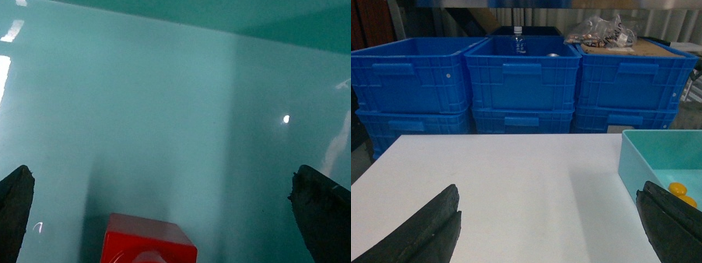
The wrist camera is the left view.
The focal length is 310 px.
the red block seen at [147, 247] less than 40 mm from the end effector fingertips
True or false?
true

